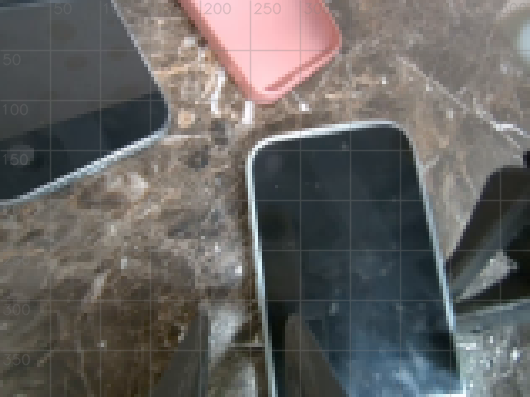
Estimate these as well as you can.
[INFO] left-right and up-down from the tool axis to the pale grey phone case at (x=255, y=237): right: 0.2 inches / up: 1.0 inches
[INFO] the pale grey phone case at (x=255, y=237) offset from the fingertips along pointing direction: 0.9 inches
